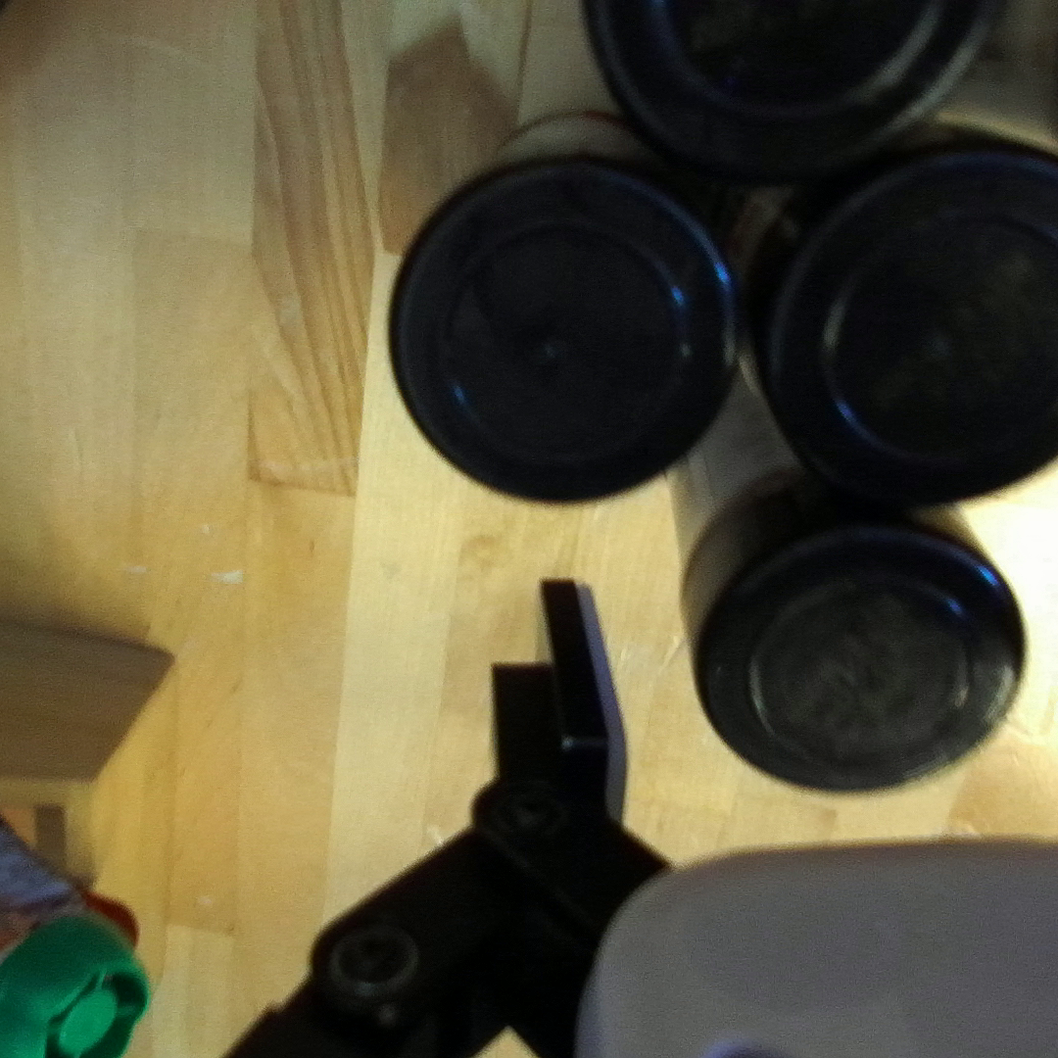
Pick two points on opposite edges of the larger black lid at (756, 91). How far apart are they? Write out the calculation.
True span ≈ 3.6 cm
Edge pixels: (612, 91), (949, 91)
Apparent span = 949 - 612 = 337 px
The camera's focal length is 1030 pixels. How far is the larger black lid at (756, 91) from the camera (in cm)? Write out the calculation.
Distance = focal length * true span / apparent span = 1030 * 3.6 / 337 = 11.0 cm
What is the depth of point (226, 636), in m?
0.281
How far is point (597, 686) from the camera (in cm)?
12.0
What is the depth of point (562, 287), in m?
0.125
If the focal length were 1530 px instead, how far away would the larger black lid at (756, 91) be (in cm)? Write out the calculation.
Distance = focal length * true span / apparent span = 1530 * 3.6 / 337 = 16.3 cm
